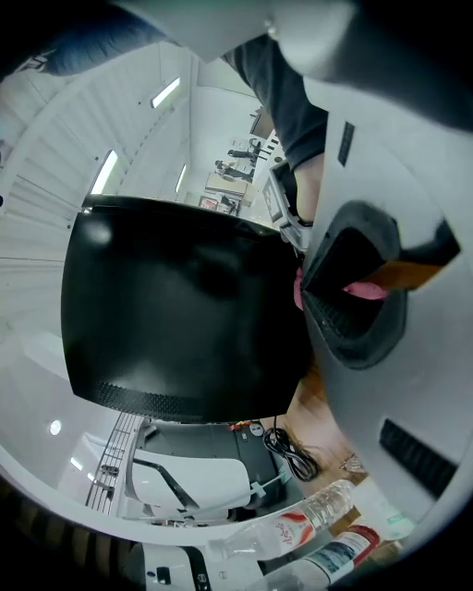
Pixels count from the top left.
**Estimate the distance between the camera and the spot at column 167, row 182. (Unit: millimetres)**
~3719 mm

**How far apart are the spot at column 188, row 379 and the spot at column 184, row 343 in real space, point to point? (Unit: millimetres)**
~67 mm

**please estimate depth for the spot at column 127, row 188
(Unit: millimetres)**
~1896 mm

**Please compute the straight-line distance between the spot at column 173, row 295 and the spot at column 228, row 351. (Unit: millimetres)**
~125 mm

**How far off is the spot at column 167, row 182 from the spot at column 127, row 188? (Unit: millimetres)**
~2520 mm

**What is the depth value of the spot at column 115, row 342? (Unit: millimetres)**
~172 mm

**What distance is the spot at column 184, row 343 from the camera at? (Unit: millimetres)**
~200 mm

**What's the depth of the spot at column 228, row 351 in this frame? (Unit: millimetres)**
~219 mm

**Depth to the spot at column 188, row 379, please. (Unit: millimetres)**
~204 mm

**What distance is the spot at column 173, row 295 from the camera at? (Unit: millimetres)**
~193 mm

